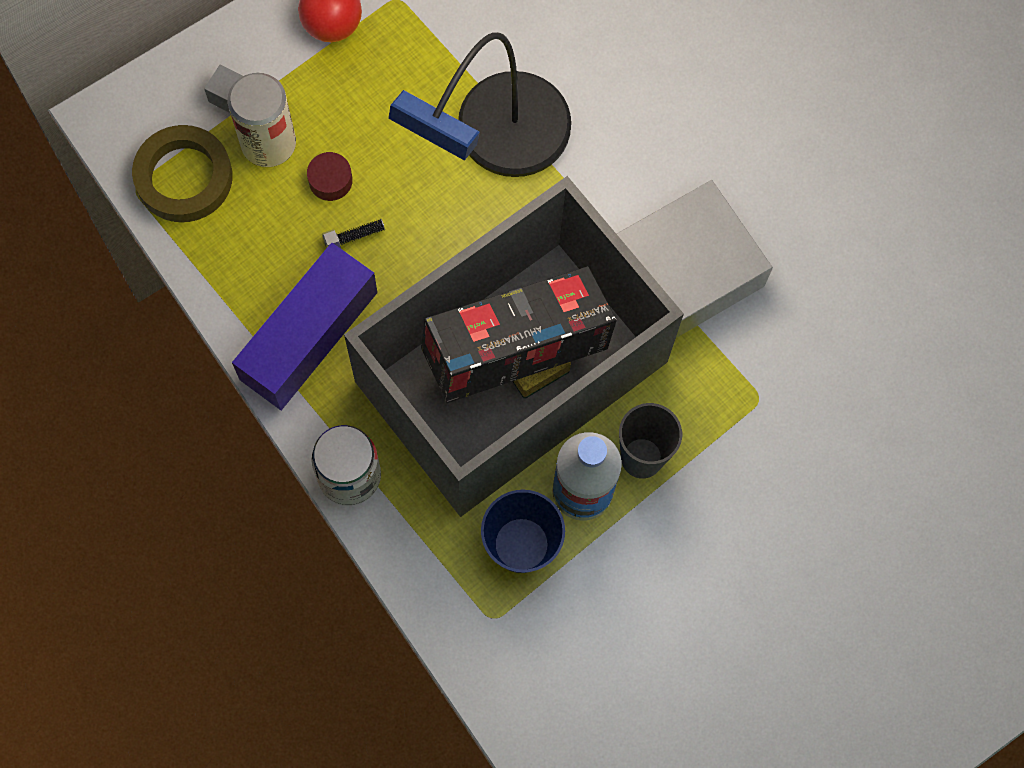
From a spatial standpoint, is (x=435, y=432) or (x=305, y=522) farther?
(x=305, y=522)

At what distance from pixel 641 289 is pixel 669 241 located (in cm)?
12.5

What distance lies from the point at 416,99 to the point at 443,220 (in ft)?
1.06

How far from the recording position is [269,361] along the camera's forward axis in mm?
1941

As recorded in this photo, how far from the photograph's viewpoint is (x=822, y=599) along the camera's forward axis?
1.94m

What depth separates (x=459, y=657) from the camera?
191.7 cm

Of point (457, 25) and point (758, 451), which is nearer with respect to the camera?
point (758, 451)

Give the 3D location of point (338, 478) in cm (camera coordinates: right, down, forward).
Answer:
(-18.6, 10.1, 187.4)

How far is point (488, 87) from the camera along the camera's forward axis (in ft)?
6.88

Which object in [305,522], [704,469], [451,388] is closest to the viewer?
[451,388]

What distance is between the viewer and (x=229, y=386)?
9.479 feet

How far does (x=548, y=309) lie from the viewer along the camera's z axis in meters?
1.88

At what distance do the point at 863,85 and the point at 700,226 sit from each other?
0.31 metres

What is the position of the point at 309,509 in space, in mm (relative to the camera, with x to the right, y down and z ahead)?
(-328, 203, 2831)

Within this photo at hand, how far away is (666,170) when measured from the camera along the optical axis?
6.862 ft

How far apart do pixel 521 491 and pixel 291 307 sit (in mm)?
334

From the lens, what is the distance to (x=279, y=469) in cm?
284.9

